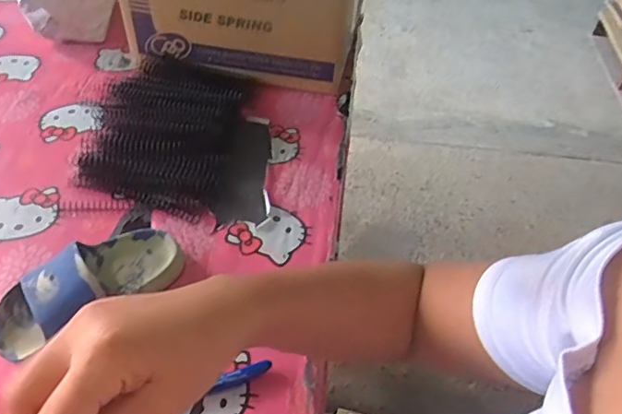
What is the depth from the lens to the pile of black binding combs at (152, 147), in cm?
65.3
